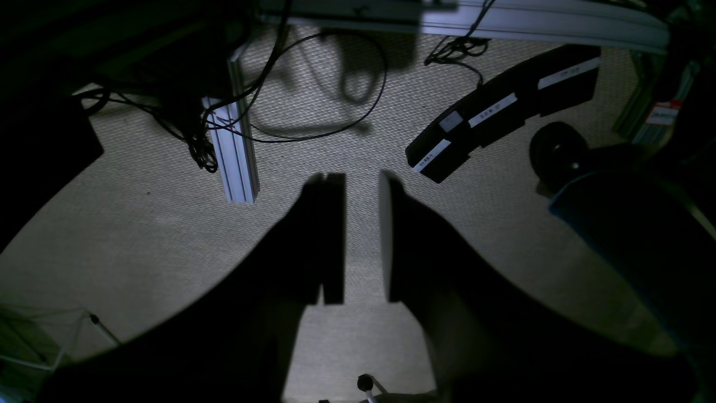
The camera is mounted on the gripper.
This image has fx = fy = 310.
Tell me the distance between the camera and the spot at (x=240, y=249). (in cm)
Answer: 78.4
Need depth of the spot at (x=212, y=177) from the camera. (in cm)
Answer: 64.7
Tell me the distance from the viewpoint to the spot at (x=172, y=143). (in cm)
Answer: 59.6
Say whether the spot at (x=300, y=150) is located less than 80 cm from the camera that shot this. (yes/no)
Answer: yes
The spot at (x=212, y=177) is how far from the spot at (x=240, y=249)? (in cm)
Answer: 22.1
